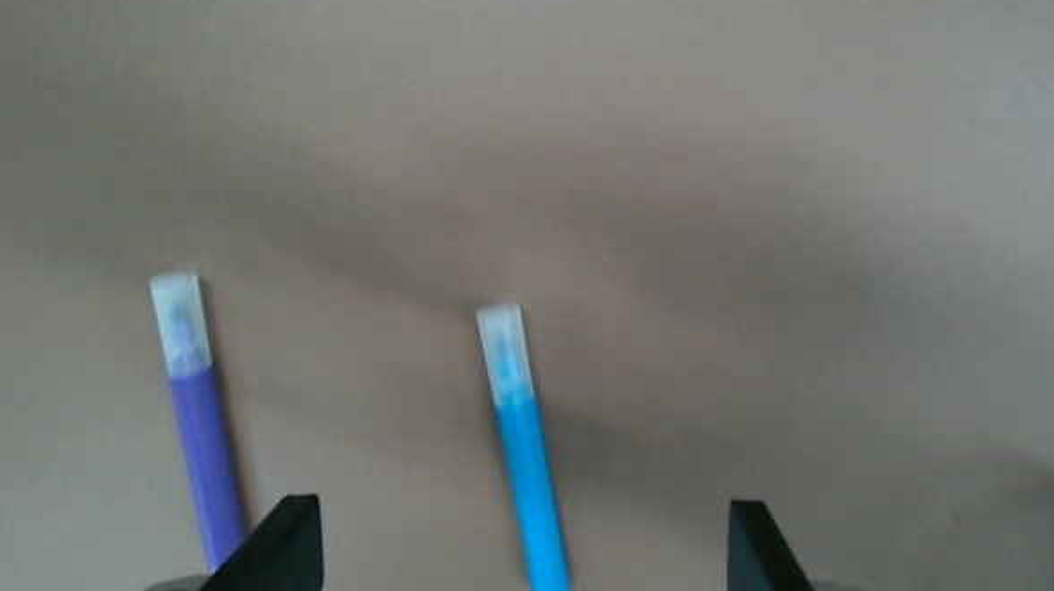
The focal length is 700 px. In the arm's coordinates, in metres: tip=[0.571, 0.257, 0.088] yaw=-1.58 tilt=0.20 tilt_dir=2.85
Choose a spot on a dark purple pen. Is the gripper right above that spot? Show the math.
Dark purple pen: at (203, 432)
Going straight down, the gripper lands at: (559, 348)
Error right in the picture ≈ -0.136 m
Error up in the picture ≈ -0.032 m
Picture right, in the arm's axes = (cos(yaw), sin(yaw)) = (cos(-1.58), sin(-1.58)) = (-0.009, -1.000)
Picture up, in the arm's axes = (-sin(yaw), cos(yaw)) = (1.000, -0.009)
Move = error right × picture right + error up × picture up = -0.136 × (-0.009, -1.000) + (-0.032) × (1.000, -0.009) = (-0.031, 0.136) m
Target = tip + move = (0.571, 0.257) + (-0.031, 0.136) = (0.540, 0.393) m
Length of the move = √((-0.031)² + 0.136²) = 0.139 m
Lined up (within 0.02 m)? 0.139 ≥ 0.02, so no
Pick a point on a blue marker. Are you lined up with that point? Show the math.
Blue marker: at (524, 457)
Going straight down, the gripper lands at: (559, 348)
Error right in the picture ≈ -0.014 m
Error up in the picture ≈ -0.041 m
Picture right, in the arm's axes = (cos(yaw), sin(yaw)) = (cos(-1.58), sin(-1.58)) = (-0.009, -1.000)
Picture up, in the arm's axes = (-sin(yaw), cos(yaw)) = (1.000, -0.009)
Move = error right × picture right + error up × picture up = -0.014 × (-0.009, -1.000) + (-0.041) × (1.000, -0.009) = (-0.041, 0.014) m
Target = tip + move = (0.571, 0.257) + (-0.041, 0.014) = (0.530, 0.271) m
Length of the move = √((-0.041)² + 0.014²) = 0.043 m
Lined up (within 0.02 m)? 0.043 ≥ 0.02, so no
